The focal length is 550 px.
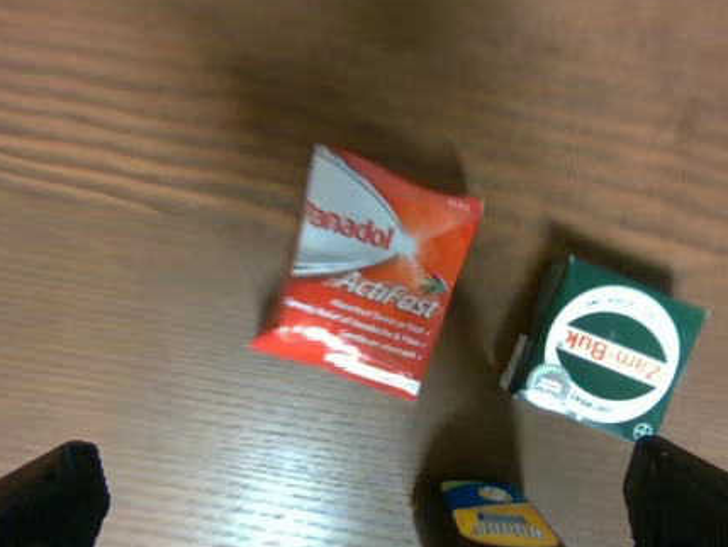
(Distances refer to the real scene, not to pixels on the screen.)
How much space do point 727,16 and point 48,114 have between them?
0.314 m

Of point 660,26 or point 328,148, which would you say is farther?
point 660,26

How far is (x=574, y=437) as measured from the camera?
25.5 centimetres

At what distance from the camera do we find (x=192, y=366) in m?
0.245

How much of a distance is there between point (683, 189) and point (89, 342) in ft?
0.917

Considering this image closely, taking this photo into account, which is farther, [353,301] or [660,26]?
[660,26]

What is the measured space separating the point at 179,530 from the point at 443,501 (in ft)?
0.394

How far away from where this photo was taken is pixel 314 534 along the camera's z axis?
24.9cm

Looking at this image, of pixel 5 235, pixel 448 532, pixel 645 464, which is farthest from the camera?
pixel 5 235

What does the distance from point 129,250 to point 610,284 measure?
20.7cm

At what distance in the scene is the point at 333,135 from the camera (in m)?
0.247

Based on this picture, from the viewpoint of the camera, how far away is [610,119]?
0.254 m

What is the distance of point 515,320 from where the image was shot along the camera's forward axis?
0.253m

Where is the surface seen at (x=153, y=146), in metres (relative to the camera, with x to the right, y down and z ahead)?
(-0.094, -0.056, 0.243)

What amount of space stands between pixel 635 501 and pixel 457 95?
0.197 meters

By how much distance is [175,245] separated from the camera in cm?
24.4

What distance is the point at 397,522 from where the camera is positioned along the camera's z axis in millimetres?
251

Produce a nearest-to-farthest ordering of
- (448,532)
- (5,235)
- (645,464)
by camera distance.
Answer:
(645,464) → (448,532) → (5,235)

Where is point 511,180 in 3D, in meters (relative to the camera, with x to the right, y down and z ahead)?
(0.067, -0.042, 0.252)

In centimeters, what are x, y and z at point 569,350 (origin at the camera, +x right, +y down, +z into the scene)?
(8.4, 3.2, 22.7)

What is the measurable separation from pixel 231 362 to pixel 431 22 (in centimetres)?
17.8

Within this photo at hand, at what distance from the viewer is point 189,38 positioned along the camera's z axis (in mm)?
244

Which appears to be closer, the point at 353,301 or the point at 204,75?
the point at 353,301
